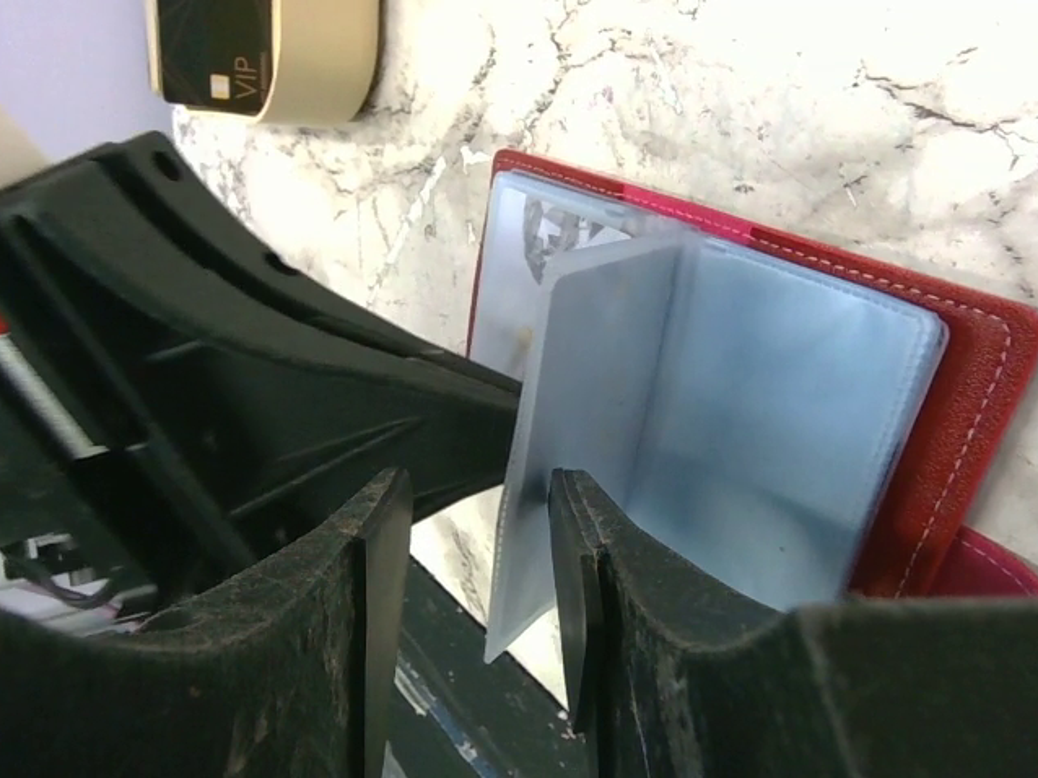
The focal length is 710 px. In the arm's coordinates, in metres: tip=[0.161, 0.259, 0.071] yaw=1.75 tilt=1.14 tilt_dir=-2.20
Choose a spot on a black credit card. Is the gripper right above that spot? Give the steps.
Black credit card: pixel (213, 48)
Where the gripper would land: (527, 473)
Error right in the image ≈ -0.267 m
Error up in the image ≈ 0.158 m
Image right, in the arm's axes = (cos(yaw), sin(yaw)) = (cos(1.75), sin(1.75)) = (-0.178, 0.984)
Image up, in the arm's axes = (-sin(yaw), cos(yaw)) = (-0.984, -0.178)
Move = error right × image right + error up × image up = -0.267 × (-0.178, 0.984) + 0.158 × (-0.984, -0.178) = (-0.108, -0.291) m
New position = tip + move = (0.161, 0.259) + (-0.108, -0.291) = (0.053, -0.032) m
Length of the move = √((-0.108)² + (-0.291)²) = 0.310 m
Lined up (within 0.02 m)? 0.310 ≥ 0.02, so no
